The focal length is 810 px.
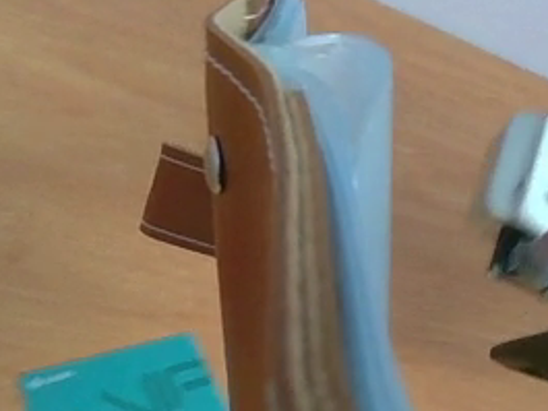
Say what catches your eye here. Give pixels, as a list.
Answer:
- card holder (284,300)

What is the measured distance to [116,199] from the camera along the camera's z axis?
1.335 ft

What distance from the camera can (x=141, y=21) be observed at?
1.642 ft

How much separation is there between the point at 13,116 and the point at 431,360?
0.840ft

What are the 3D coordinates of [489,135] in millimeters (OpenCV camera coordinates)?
(171, -55, 640)

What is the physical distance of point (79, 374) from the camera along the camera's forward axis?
1.110 ft

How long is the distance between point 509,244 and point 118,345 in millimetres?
181

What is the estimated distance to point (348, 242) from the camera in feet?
0.245

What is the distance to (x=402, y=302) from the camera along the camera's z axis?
1.531 feet

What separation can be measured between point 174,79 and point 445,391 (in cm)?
23.8

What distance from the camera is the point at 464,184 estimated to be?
1.891 ft

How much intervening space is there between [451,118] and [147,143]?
0.905 ft

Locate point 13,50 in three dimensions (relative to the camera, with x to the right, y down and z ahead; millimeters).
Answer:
(-133, -79, 432)

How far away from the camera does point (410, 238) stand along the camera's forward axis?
0.509 meters

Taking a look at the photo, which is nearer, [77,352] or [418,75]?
[77,352]

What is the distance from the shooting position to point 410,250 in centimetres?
50.1
